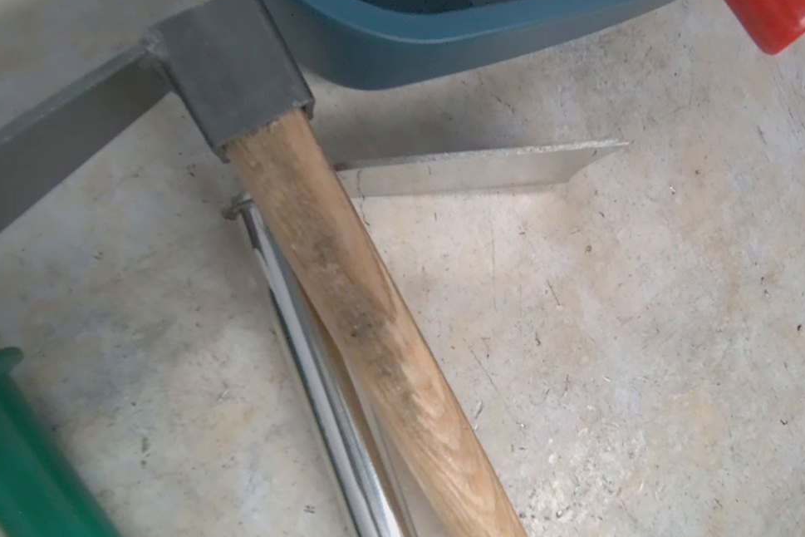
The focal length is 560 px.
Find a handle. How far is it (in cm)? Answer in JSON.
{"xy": [278, 157], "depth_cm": 15.1}
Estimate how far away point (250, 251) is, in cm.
18.6
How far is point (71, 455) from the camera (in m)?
0.176
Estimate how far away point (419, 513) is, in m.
0.221
